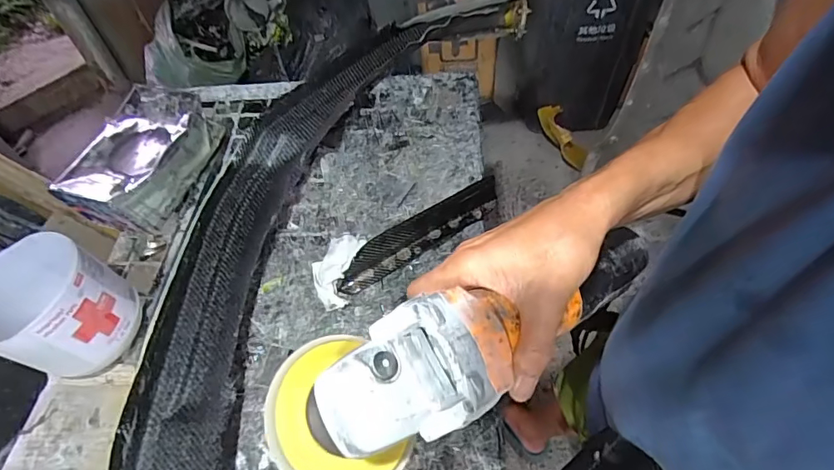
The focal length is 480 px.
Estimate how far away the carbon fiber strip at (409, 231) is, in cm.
72.2
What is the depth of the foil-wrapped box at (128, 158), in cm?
79.5
